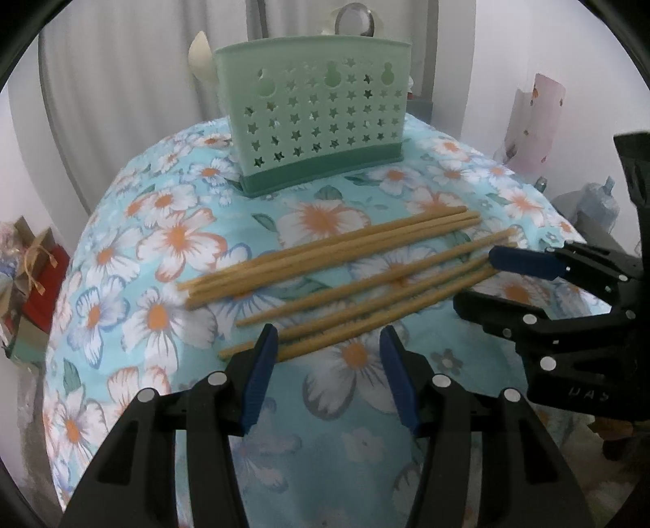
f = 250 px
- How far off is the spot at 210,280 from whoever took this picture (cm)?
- Estimated at 14.3 centimeters.
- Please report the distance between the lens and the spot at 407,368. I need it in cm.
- I'd estimate 8.2 centimeters.
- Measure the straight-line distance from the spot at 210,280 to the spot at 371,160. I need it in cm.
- Around 19.6 centimeters.
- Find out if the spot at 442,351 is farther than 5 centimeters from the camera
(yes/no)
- yes
